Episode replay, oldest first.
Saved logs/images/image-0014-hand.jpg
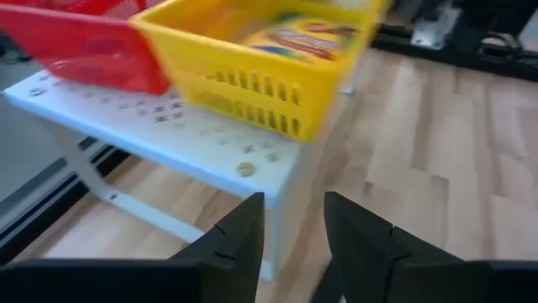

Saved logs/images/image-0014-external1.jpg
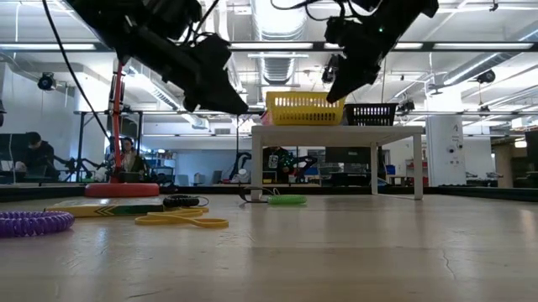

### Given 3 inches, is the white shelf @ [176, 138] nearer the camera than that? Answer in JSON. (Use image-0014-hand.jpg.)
{"value": false}

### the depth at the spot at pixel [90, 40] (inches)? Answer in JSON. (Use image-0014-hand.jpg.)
{"value_in": 6.3}

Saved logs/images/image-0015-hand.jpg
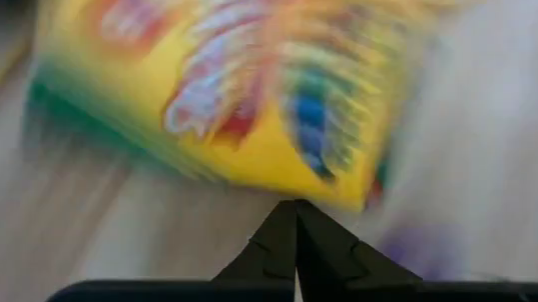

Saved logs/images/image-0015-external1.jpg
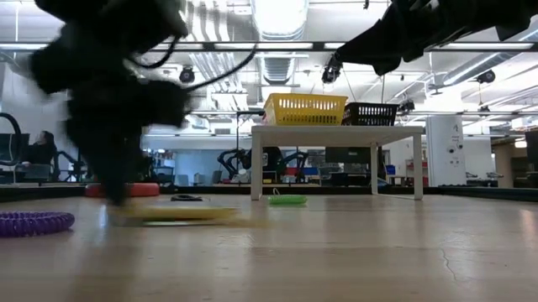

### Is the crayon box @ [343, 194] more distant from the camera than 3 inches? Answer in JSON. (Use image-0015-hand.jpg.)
{"value": true}

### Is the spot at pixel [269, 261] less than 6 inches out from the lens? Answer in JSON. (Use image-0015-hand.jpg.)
{"value": true}

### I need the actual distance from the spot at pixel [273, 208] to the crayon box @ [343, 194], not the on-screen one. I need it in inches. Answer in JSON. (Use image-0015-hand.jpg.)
{"value_in": 1.2}

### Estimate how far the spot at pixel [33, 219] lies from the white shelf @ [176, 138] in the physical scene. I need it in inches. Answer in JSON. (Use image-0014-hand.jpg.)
{"value_in": 8.2}

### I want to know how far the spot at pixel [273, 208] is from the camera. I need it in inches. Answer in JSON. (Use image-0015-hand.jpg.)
{"value_in": 3.8}

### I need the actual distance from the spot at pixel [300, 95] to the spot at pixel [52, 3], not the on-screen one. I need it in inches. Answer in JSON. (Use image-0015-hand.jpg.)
{"value_in": 2.8}

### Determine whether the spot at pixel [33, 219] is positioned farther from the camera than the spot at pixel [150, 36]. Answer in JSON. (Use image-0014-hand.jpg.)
{"value": true}

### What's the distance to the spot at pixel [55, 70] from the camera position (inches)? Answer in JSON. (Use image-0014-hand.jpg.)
{"value_in": 7.6}

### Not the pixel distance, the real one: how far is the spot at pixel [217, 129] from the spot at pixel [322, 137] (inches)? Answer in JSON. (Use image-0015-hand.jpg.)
{"value_in": 1.4}

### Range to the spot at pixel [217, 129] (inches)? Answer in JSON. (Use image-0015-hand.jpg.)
{"value_in": 3.8}

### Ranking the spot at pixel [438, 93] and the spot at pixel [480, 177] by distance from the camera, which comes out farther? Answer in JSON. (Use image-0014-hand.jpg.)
{"value": "spot at pixel [438, 93]"}

